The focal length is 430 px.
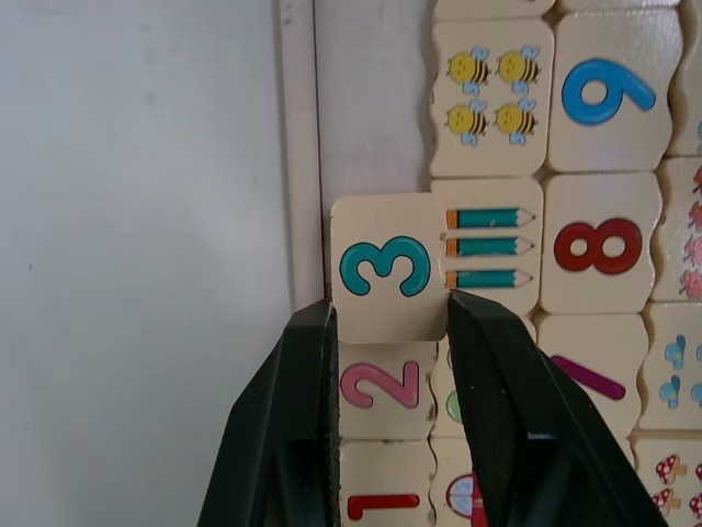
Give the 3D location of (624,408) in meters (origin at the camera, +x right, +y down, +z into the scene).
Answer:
(0.075, 0.040, 0.116)

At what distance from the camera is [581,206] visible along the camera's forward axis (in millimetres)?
106

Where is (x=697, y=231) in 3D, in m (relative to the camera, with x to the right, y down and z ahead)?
(0.085, -0.008, 0.105)

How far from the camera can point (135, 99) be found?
111 mm

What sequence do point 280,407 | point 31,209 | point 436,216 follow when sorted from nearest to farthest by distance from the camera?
point 280,407, point 436,216, point 31,209

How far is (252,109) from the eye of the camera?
0.109m

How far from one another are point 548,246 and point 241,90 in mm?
87

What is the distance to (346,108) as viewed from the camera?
0.106 metres

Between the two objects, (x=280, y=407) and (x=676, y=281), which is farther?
(x=676, y=281)

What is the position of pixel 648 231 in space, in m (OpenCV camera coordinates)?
(0.074, -0.008, 0.106)

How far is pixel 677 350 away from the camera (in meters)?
0.112

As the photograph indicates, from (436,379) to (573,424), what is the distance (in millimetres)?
59

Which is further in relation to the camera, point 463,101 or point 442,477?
point 442,477

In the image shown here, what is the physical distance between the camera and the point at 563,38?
0.323 ft

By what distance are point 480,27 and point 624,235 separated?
61 mm

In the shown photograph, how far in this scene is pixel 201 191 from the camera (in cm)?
11.5

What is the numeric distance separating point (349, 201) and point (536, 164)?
4.7cm

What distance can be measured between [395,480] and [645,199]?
0.101 metres

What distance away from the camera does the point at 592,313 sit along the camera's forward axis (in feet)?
0.365

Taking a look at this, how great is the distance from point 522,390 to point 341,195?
0.212 feet

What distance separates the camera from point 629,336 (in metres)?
0.112

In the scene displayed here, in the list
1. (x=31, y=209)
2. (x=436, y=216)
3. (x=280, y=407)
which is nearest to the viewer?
(x=280, y=407)

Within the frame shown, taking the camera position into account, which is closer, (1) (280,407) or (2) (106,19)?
(1) (280,407)
